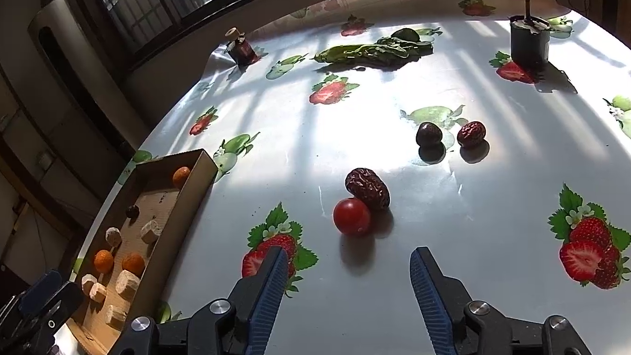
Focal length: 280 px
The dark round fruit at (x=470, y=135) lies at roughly 23.8 cm from the camera.
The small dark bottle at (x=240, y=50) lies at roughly 61.6 cm from the camera.
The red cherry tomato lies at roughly 21.2 cm from the camera.
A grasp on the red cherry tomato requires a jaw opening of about 2.8 cm.
